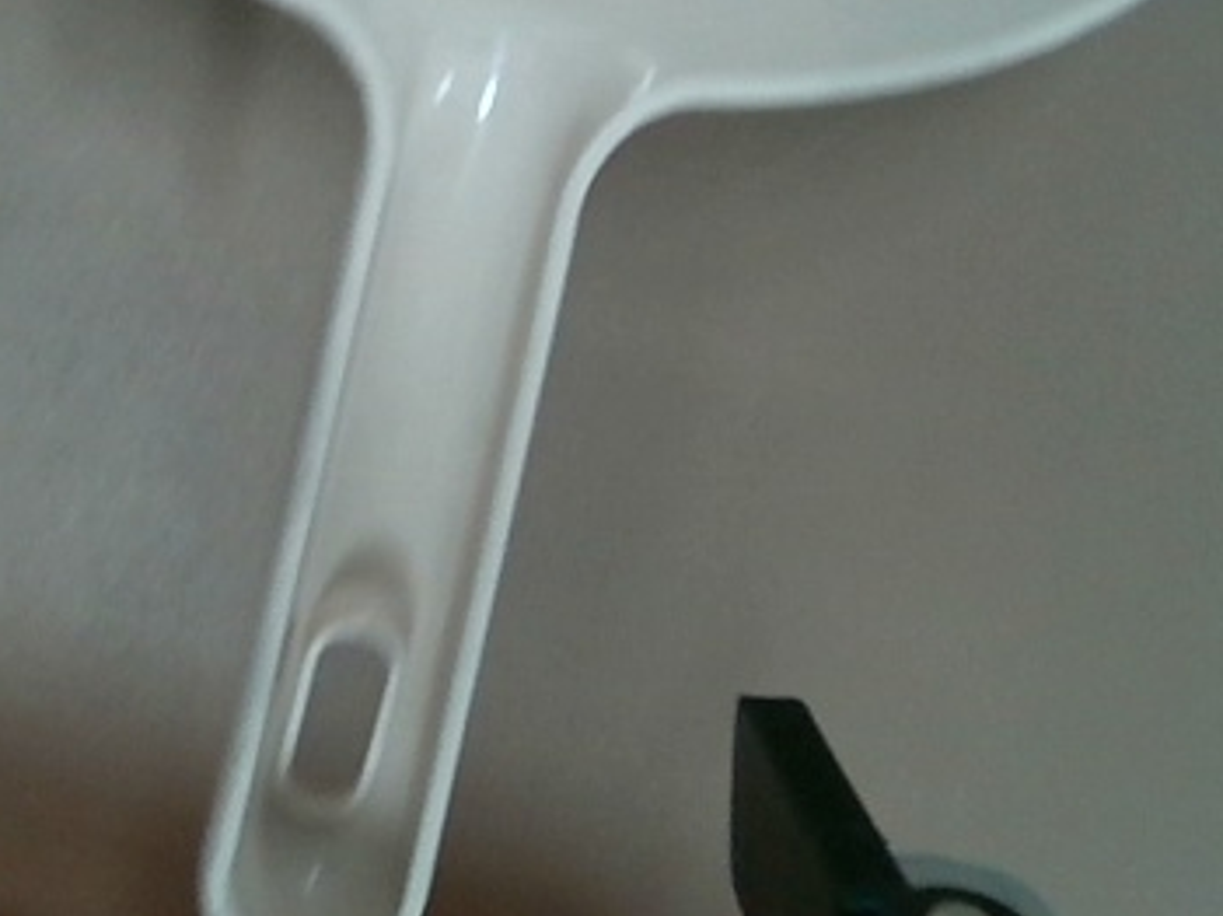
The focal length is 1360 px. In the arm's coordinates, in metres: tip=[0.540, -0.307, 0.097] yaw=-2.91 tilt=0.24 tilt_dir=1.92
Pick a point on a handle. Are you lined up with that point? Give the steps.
Handle: at (403, 568)
Going straight down, the gripper lands at: (340, 640)
Gap right in the picture ≈ 0.009 m
Gap up in the picture ≈ 0.010 m
Picture right, in the arm's axes = (cos(yaw), sin(yaw)) = (cos(-2.91), sin(-2.91)) = (-0.973, -0.230)
Picture up, in the arm's axes = (-sin(yaw), cos(yaw)) = (0.230, -0.973)
Move = gap right · picture right + gap up · picture up = 0.009 · (-0.973, -0.230) + 0.010 · (0.230, -0.973) = (-0.006, -0.012) m
New position = tip + move = (0.540, -0.307) + (-0.006, -0.012) = (0.534, -0.319) m
Distance to move = √((-0.006)² + (-0.012)²) = 0.013 m
Lined up (within 0.02 m)? 0.013 < 0.02, so yes
